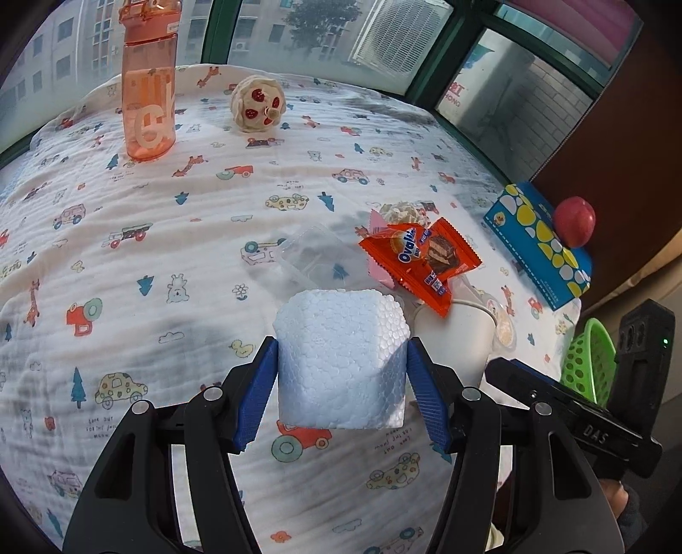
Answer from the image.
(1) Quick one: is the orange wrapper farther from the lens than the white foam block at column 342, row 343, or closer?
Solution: farther
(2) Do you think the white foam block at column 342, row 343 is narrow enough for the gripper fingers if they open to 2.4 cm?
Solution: no
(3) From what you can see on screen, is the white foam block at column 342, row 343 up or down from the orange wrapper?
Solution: down
